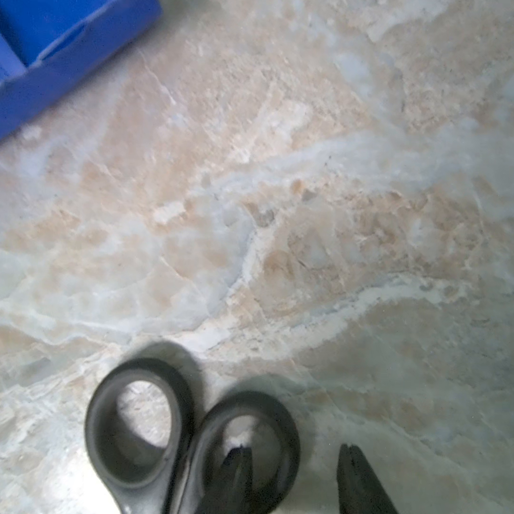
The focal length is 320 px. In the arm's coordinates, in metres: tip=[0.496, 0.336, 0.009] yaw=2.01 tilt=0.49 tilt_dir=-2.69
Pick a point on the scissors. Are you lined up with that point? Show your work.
Scissors: at (159, 492)
Where the gripper would land: (290, 465)
Gap right in the picture ~ -0.038 m
Gap up in the picture ~ -0.006 m
Picture right, in the arm's axes = (cos(yaw), sin(yaw)) = (cos(2.01), sin(2.01)) = (-0.425, 0.905)
Picture up, in the arm's axes = (-sin(yaw), cos(yaw)) = (-0.905, -0.425)
Move = gap right * picture right + gap up * picture up = -0.038 * (-0.425, 0.905) + (-0.006) * (-0.905, -0.425) = (0.022, -0.032) m
Target = tip + move = (0.496, 0.336) + (0.022, -0.032) = (0.518, 0.304) m
Length of the move = sqrt(0.022**2 + (-0.032)**2) = 0.039 m
Lined up (within 0.02 m)? 0.039 >= 0.02, so no
